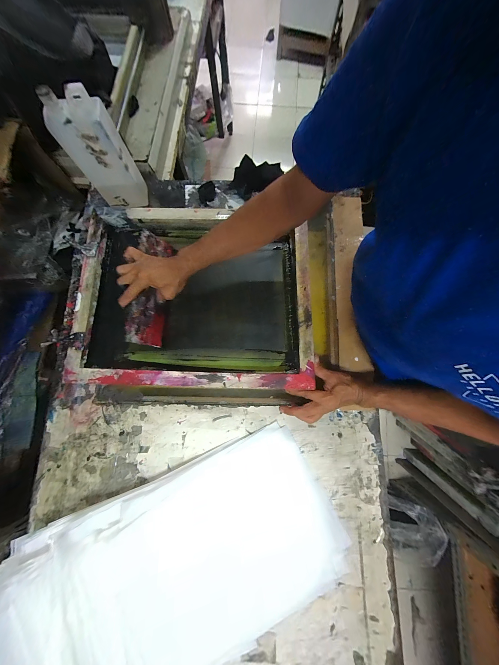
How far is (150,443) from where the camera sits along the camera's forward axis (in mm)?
453

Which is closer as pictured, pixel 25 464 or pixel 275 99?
pixel 25 464

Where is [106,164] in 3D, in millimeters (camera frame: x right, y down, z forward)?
(-291, -342, 439)

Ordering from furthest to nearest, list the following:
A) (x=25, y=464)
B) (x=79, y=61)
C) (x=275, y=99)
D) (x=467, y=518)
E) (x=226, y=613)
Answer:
(x=275, y=99) → (x=467, y=518) → (x=25, y=464) → (x=79, y=61) → (x=226, y=613)

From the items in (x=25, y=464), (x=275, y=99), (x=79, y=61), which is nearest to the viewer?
(x=79, y=61)

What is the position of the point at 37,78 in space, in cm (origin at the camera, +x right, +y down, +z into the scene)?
(-46.9, -56.2, 47.8)

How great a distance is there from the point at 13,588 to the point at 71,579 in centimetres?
7.2

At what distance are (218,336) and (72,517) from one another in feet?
1.39

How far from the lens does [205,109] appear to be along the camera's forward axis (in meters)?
1.22

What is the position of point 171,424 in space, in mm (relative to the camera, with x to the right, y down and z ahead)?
(-167, 196, 461)

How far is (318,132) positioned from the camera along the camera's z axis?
0.25 meters

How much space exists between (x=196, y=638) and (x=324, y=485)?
0.33 meters

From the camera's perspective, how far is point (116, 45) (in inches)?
25.35

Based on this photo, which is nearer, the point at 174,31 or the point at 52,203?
the point at 52,203

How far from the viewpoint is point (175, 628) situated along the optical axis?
0.36m

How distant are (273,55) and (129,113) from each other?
2.09 m

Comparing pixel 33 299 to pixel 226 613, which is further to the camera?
pixel 33 299

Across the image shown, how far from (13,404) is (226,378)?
62.9 cm

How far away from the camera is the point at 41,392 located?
2.094 ft

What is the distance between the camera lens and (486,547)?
0.69 meters

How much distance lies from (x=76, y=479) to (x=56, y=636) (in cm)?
20.3

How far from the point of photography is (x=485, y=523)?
2.385 feet

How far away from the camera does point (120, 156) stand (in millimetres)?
429
